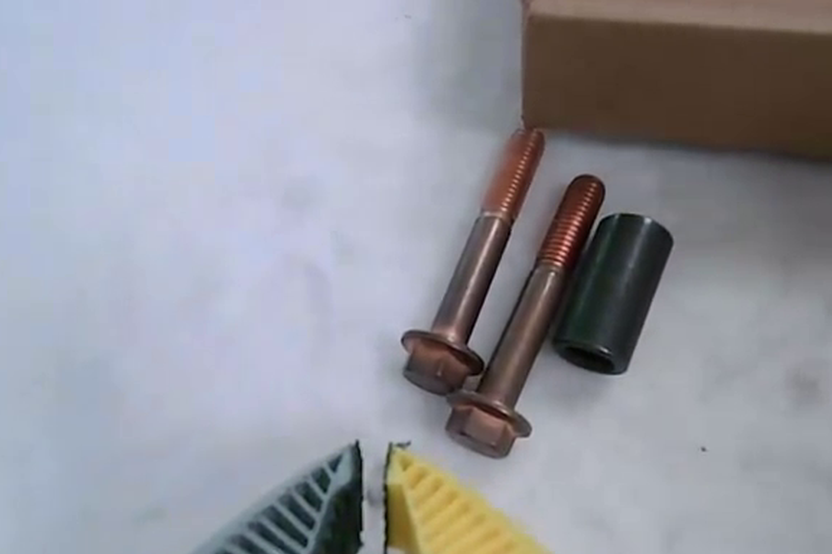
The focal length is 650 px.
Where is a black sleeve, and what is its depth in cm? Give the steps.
Location: (613, 295)
Edge pixels: (582, 366), (642, 215)
Span in pixels = sqrt((642 - 582)^2 + (366 - 215)^2) = 162 px
Real span: about 3.7 cm
Depth = focal length * real span / span in pixels = 650 * 3.7 / 162 = 14.8 cm
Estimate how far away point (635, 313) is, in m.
0.144
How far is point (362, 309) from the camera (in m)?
0.173
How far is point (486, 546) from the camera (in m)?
0.103
